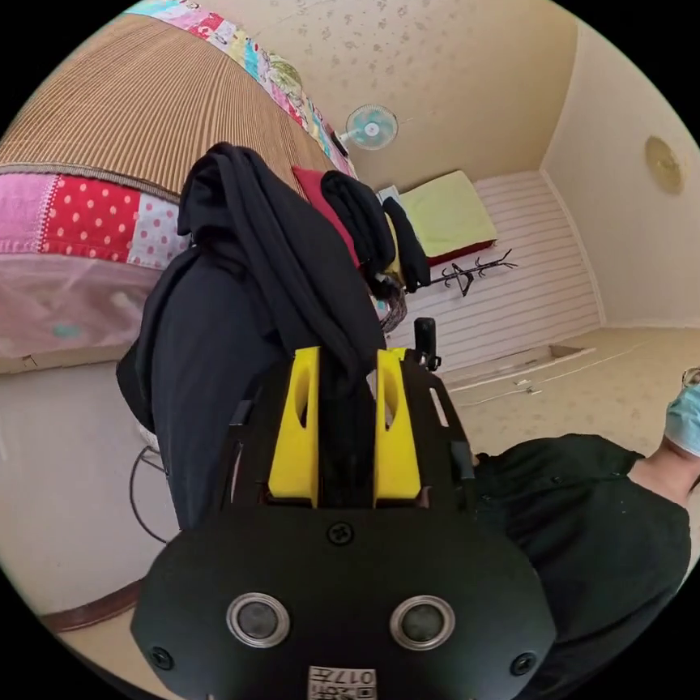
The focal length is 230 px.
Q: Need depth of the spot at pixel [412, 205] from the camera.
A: 2.32 m.
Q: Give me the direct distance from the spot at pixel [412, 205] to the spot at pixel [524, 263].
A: 1.53 m.
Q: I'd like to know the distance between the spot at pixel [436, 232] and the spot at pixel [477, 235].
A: 0.47 m.
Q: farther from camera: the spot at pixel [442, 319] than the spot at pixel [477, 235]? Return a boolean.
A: True
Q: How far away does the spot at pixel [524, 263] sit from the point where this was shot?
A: 2.20 m.
